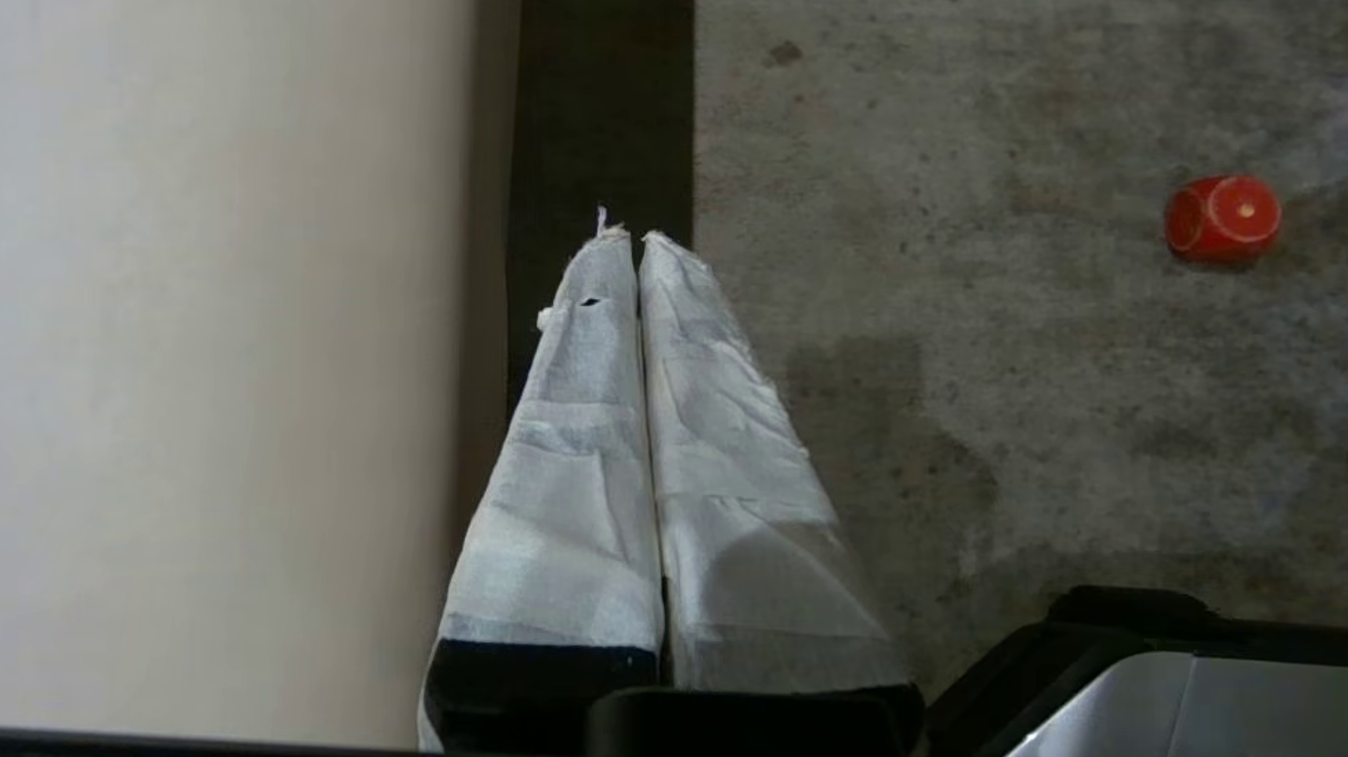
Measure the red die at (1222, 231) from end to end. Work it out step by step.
True span ≈ 6.1 cm
Endpoints: (1222, 177), (1222, 264)
Apparent span = 264 − 177 = 87 px
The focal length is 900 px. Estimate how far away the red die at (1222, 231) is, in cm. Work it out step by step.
Depth = focal length × true span / apparent span = 900 × 6.1 / 87 = 63.1 cm
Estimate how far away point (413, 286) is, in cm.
22.7
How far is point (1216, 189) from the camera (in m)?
0.610
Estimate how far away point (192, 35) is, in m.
0.225
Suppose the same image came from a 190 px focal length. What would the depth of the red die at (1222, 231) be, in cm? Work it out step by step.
Depth = focal length × true span / apparent span = 190 × 6.1 / 87 = 13.3 cm
